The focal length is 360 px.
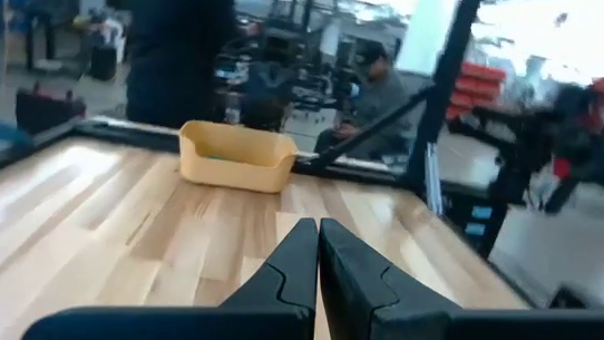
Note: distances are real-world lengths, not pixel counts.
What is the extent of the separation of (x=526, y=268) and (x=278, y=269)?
3.025 metres

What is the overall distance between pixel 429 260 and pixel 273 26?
0.445 meters

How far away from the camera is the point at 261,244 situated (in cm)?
46.7

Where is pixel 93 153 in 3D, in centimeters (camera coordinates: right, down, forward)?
(-37.9, -3.0, 63.5)

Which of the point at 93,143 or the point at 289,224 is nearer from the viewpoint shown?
the point at 289,224

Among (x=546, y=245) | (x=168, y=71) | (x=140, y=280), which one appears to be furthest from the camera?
(x=546, y=245)

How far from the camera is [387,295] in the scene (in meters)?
0.063

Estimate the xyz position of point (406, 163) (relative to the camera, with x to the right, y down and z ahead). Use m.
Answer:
(0.230, -0.014, 0.811)

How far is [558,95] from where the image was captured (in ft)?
2.467

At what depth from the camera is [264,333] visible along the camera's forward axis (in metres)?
0.034

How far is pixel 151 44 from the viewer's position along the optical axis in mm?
1005

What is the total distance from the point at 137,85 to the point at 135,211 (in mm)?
689

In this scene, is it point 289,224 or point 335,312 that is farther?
point 289,224

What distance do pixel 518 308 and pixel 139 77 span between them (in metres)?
1.040

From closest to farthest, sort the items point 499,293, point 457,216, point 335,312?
point 335,312 → point 499,293 → point 457,216

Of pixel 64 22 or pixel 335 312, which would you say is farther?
pixel 64 22

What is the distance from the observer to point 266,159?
0.725m

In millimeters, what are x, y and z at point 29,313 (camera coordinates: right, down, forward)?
(-225, 119, 284)

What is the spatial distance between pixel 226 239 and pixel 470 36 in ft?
2.006

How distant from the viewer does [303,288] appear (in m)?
0.065

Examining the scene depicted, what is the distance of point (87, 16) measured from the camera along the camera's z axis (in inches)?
149.81

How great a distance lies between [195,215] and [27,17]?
4.602m

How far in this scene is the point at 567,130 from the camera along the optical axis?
2.237ft
